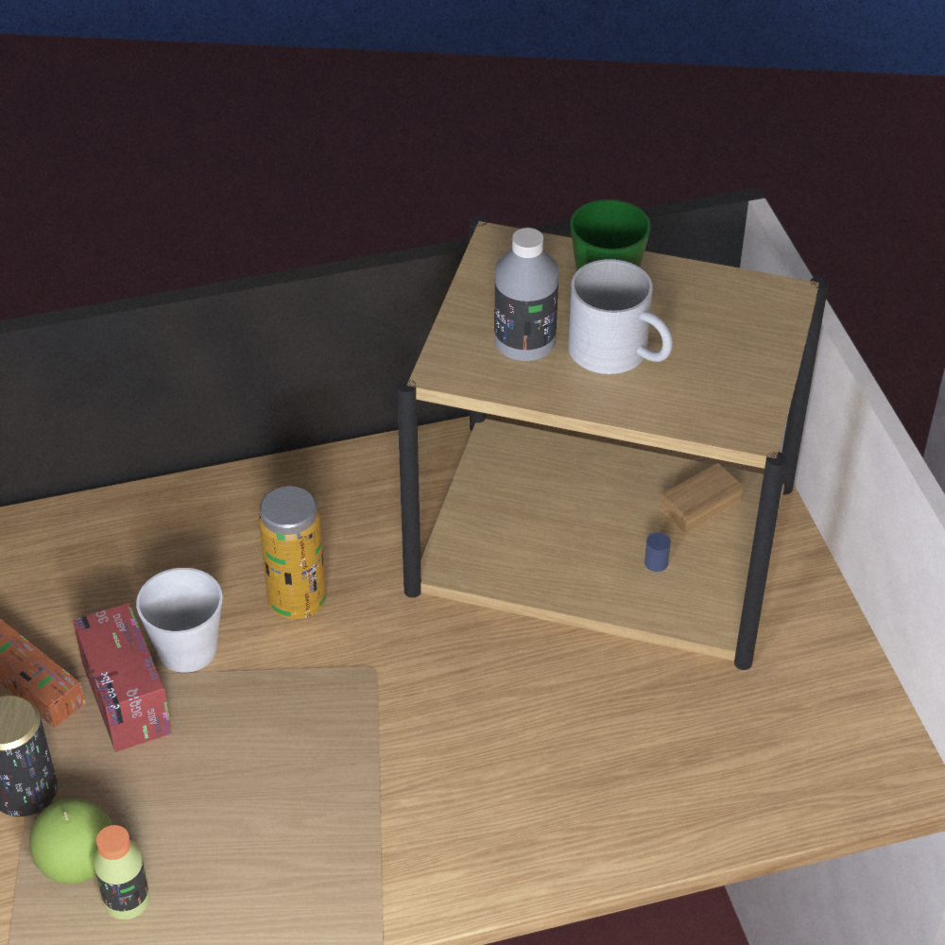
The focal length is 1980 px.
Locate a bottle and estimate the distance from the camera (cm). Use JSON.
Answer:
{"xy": [120, 873], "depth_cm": 185.4}

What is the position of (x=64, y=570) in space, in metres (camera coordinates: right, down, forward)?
(-0.457, 0.110, 2.217)

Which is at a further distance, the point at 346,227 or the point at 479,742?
the point at 346,227

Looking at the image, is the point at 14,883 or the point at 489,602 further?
the point at 489,602

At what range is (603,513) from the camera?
7.404ft

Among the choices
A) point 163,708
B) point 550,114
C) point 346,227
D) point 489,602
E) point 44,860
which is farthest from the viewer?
point 550,114

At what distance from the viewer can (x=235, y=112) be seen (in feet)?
13.978

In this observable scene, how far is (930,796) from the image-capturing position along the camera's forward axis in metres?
2.011

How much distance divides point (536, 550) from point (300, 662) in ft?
0.973

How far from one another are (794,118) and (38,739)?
9.101 ft

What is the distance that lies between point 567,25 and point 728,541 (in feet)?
7.755

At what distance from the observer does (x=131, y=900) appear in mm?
1887

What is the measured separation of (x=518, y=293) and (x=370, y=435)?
0.495 metres

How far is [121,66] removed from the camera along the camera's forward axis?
437.8 centimetres

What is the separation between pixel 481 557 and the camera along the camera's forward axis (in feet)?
7.253

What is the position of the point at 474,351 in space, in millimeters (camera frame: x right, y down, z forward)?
(2, -123, 2004)

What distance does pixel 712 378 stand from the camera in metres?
1.977

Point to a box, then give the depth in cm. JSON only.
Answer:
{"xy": [123, 677], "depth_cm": 201.4}

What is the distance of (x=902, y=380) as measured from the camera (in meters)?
3.689
